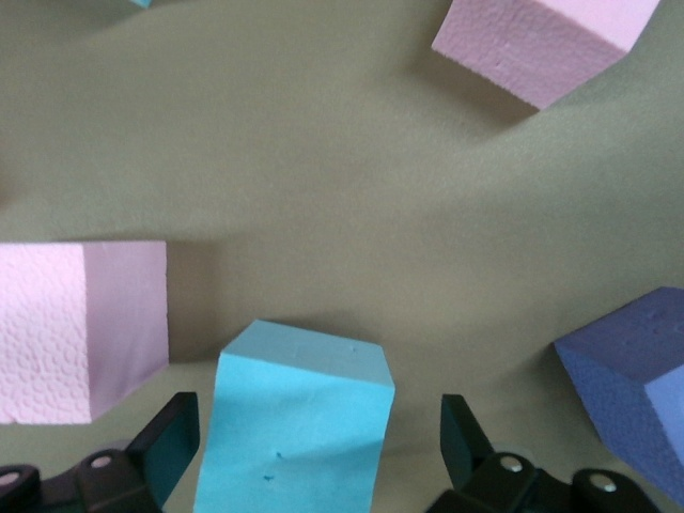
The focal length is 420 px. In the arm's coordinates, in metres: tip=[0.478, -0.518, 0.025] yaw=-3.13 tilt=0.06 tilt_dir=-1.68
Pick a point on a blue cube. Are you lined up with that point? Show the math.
Blue cube: pixel (295, 428)
Where the gripper would land: (319, 417)
Gap right in the picture ~ -0.006 m
Gap up in the picture ~ 0.008 m, ignoring height (the point only appears below the landing spot because of the viewpoint)
Picture right, in the arm's axes = (cos(yaw), sin(yaw)) = (cos(-3.13), sin(-3.13)) = (-1.000, -0.012)
Picture up, in the arm's axes = (-sin(yaw), cos(yaw)) = (0.012, -1.000)
Move = gap right * picture right + gap up * picture up = -0.006 * (-1.000, -0.012) + 0.008 * (0.012, -1.000) = (0.006, -0.008) m
Target = tip + move = (0.478, -0.518) + (0.006, -0.008) = (0.484, -0.526) m
Distance to move = sqrt(0.006**2 + (-0.008)**2) = 0.010 m
Lined up (within 0.02 m)? 0.010 < 0.02, so yes
